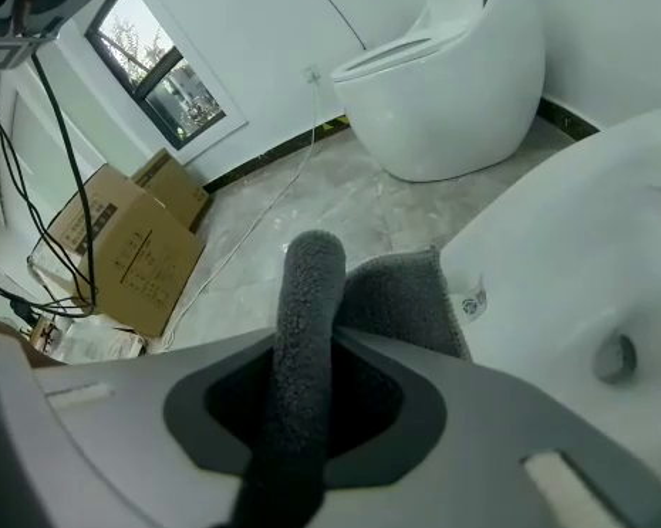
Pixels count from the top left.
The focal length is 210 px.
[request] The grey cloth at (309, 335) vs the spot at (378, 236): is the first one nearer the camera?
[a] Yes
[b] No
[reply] a
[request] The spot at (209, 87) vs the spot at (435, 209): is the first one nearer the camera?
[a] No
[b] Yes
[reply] a
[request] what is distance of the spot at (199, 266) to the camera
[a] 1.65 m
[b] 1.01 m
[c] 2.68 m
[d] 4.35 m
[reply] b
